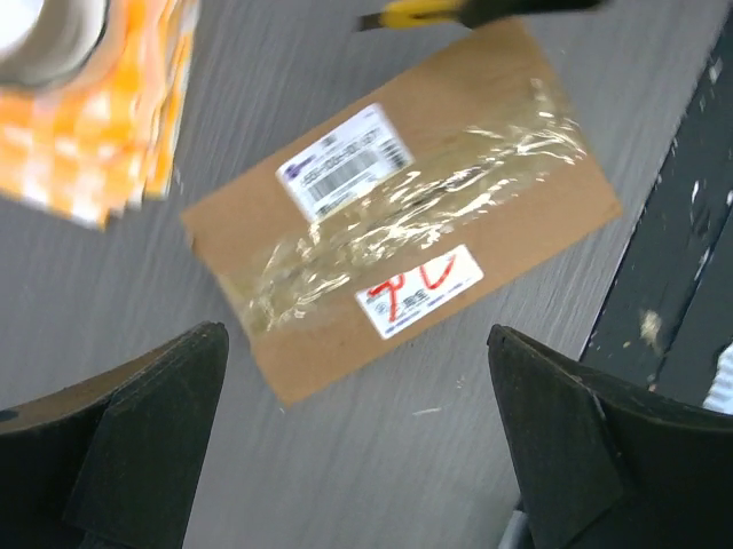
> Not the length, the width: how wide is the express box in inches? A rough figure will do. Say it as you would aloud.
six inches
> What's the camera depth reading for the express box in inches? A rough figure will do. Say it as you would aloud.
eleven inches
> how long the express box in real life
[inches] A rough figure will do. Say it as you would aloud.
ten inches
